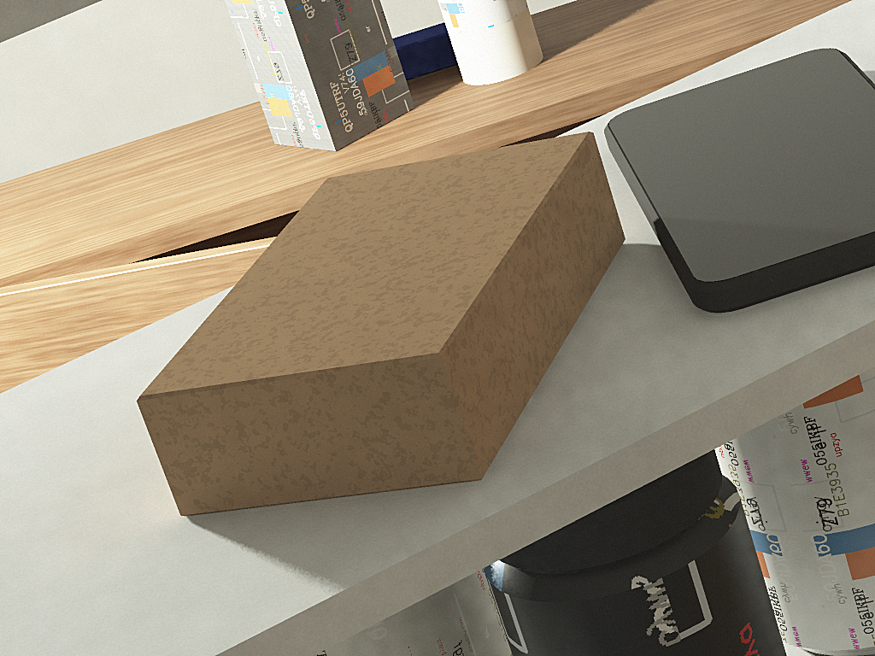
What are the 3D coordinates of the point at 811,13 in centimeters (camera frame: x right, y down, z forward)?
(25.5, -21.5, 181.0)

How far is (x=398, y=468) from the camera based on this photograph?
59.4 cm

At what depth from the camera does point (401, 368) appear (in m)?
0.582

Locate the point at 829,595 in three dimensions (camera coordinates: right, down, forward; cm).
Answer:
(11.0, 7.5, 74.5)

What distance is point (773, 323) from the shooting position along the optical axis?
619mm

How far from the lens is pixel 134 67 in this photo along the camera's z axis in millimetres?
3070

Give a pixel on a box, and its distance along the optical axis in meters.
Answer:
[387,330], 0.599 meters

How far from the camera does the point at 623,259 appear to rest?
68.4cm

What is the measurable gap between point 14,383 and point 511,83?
40.5 centimetres

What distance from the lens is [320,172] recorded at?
5.971 feet

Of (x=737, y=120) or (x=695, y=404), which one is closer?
(x=695, y=404)

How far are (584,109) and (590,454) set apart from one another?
1.233 meters

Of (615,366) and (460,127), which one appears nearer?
(615,366)

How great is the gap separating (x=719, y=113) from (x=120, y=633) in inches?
9.99

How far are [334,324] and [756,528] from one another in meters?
0.187

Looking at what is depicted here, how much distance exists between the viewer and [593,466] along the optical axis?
0.580m

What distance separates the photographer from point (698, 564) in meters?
0.631

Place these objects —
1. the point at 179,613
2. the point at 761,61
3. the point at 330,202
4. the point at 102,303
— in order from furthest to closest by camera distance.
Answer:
the point at 102,303 → the point at 761,61 → the point at 330,202 → the point at 179,613
